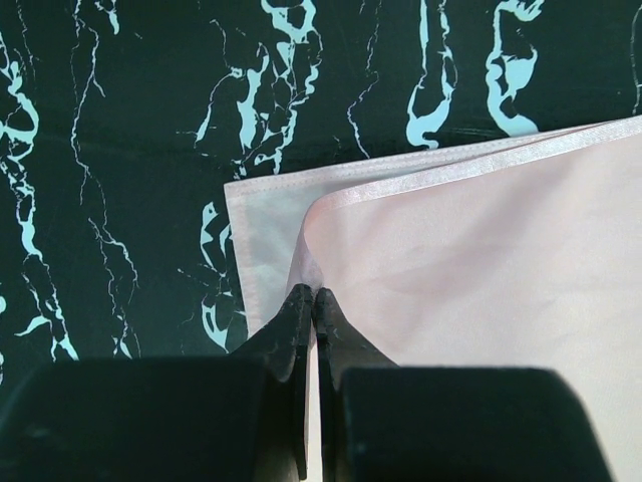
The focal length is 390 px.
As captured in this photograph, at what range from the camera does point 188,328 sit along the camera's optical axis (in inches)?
8.38

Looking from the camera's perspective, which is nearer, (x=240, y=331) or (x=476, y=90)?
(x=476, y=90)

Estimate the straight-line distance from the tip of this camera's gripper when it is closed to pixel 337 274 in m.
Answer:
0.048

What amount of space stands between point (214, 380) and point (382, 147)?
169 millimetres

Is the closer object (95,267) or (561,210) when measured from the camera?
(561,210)

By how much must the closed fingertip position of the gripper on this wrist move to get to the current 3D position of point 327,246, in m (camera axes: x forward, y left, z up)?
(0.046, -0.004, 0.018)

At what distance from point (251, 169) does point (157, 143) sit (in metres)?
0.051

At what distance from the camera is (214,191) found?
0.202 metres

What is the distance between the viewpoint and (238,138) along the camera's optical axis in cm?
19.8

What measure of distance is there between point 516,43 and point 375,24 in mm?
66

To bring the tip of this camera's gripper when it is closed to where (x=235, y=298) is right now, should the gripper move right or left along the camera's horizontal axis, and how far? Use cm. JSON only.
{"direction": "left", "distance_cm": 4.4}

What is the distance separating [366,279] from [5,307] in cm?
20.7

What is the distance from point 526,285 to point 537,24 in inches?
4.80

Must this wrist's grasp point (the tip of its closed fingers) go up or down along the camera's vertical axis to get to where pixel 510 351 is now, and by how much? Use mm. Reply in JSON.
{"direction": "down", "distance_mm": 34}

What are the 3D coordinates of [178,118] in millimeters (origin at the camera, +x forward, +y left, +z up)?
(199, 74, 64)

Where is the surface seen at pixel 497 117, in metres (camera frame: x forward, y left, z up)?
(0.185, -0.083, 0.060)

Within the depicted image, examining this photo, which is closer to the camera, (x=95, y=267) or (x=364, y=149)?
(x=364, y=149)

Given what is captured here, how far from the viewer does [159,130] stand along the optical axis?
20.1cm

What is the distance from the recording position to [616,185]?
18.1cm

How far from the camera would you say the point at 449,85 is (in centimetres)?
18.5

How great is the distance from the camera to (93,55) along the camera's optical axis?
0.199 metres

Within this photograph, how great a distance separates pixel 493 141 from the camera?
0.607 feet

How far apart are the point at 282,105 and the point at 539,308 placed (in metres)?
0.161

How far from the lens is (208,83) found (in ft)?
0.642

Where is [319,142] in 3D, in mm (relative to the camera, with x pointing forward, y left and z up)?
(194, 1, 51)
